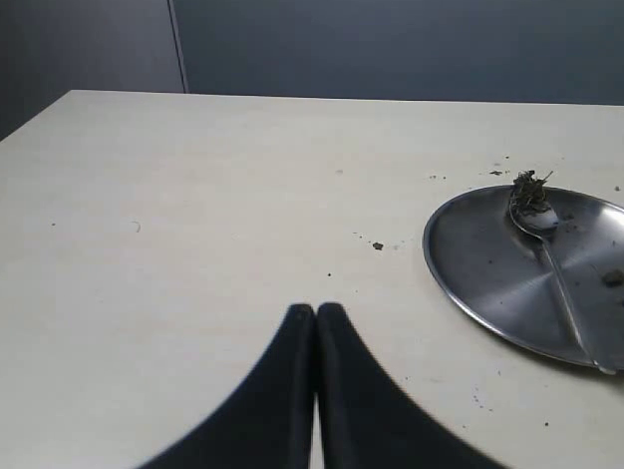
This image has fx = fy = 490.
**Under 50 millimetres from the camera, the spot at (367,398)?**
no

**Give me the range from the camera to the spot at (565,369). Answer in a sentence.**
From the lens, the spot at (565,369) is about 316 millimetres away.

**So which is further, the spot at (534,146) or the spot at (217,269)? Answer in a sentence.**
As for the spot at (534,146) and the spot at (217,269), the farther away is the spot at (534,146).

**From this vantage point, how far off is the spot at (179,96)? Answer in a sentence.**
From the viewpoint of this photo, the spot at (179,96) is 680 millimetres away.

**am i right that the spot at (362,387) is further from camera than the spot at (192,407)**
no

